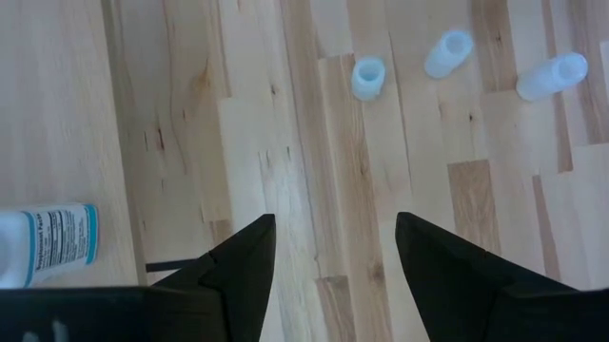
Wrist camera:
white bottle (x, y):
<47, 244>
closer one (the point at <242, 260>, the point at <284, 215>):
The point at <242, 260>.
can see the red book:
0.
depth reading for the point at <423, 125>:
14.1 inches.
